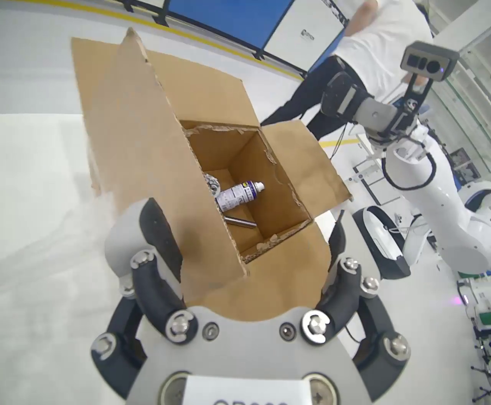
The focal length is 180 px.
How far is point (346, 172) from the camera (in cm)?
253.5
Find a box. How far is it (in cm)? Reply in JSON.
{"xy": [181, 99], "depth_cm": 28.9}
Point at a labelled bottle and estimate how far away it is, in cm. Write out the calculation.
Position in the image: (246, 191)
Endpoints: (236, 185), (244, 203)
Size in pixels = sqrt((244 - 236)^2 + (203 - 185)^2) = 20 px
Real size: about 4.3 cm
Depth = focal length * real size / size in pixels = 180 * 4.3 / 20 = 38.7 cm
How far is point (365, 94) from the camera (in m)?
0.274
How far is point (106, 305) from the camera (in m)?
0.261
